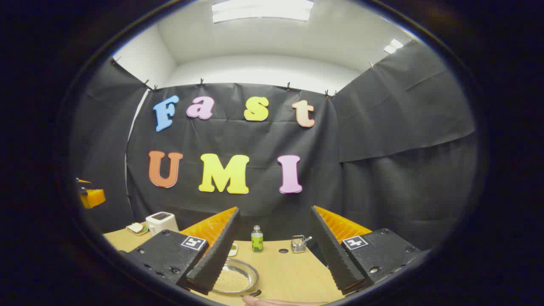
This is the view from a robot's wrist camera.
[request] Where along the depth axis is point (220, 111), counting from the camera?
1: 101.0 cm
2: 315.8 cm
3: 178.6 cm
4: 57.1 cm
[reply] 1: 101.0 cm
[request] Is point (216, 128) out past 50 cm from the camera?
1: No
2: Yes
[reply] 2: Yes
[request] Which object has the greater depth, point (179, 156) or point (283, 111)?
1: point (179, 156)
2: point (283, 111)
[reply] 2: point (283, 111)
